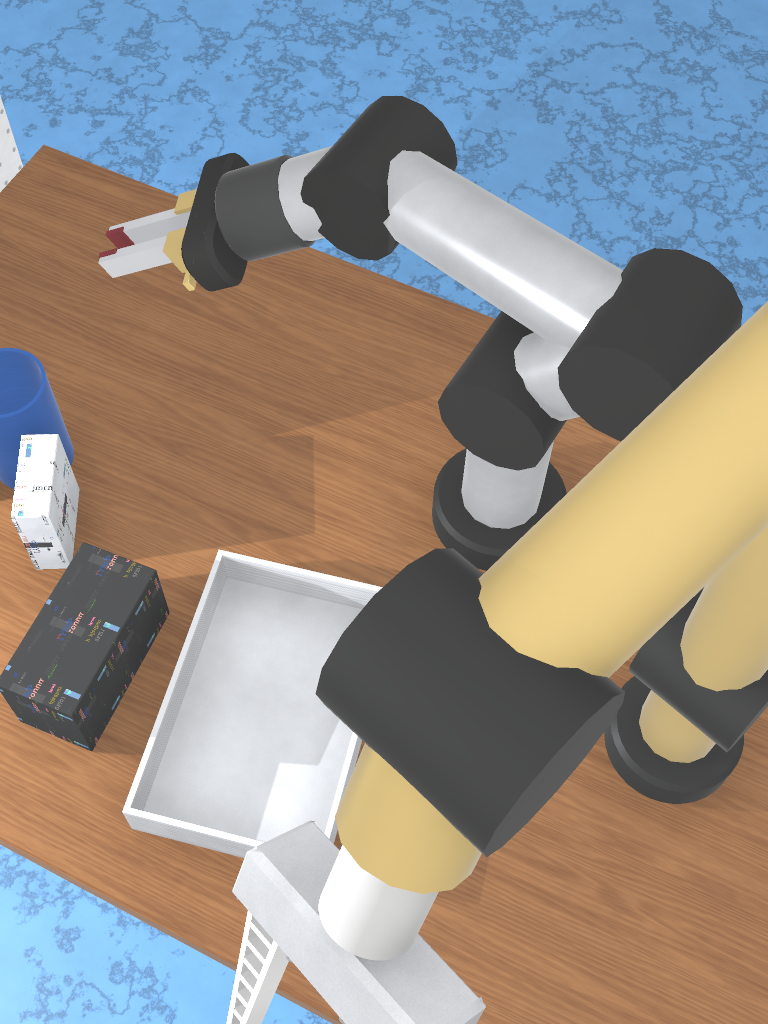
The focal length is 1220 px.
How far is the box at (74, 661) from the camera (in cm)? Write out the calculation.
Physical span ≈ 14.2 cm
Endpoints: (37, 728), (131, 561)
Apparent span = sqrt((131 - 37)^2 + (728 - 561)^2) = 192 px
Depth = focal length * physical span / apparent span = 1220 * 14.2 / 192 = 90.2 cm
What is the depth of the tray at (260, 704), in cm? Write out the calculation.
Physical span ≈ 21.8 cm
Endpoints: (222, 851), (296, 567)
Apparent span = sqrt((296 - 222)^2 + (851 - 567)^2) = 293 px
Depth = focal length * physical span / apparent span = 1220 * 21.8 / 293 = 90.8 cm
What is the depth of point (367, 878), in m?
0.458
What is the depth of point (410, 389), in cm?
108.5
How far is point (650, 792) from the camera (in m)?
0.886
